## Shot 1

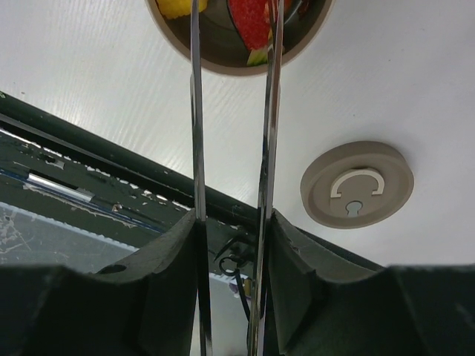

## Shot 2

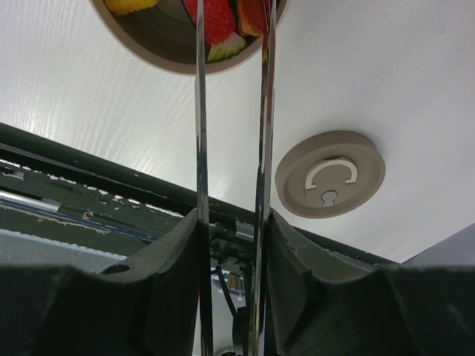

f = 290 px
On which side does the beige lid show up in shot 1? right
